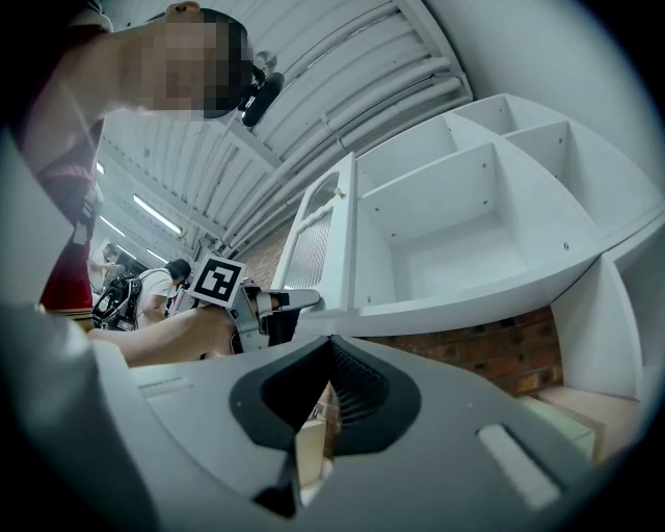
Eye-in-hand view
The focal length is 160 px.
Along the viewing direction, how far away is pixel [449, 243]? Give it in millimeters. approximately 434mm
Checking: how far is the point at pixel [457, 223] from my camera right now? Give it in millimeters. approximately 437mm
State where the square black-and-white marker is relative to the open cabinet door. The marker is to the left of the open cabinet door.
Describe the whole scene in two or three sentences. A white cabinet with empty compartments stands open in a room with a white ribbed ceiling, pipes and a brick wall. A person in a dark red top leans in from the left, and a device with a square black-and-white marker is at the cabinet's door. Other people and strip lights are visible in the background, and the gripper's grey body and black jaws fill the bottom.
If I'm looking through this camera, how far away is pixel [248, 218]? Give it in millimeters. approximately 1943mm
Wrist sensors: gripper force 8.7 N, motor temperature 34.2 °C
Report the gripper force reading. 8.7 N
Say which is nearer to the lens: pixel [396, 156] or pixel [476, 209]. pixel [476, 209]
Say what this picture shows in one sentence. A fisheye view from a gripper shows a white cabinet with an open door, a person leaning in at the left, and another gripper with a black-and-white marker near the cabinet door.
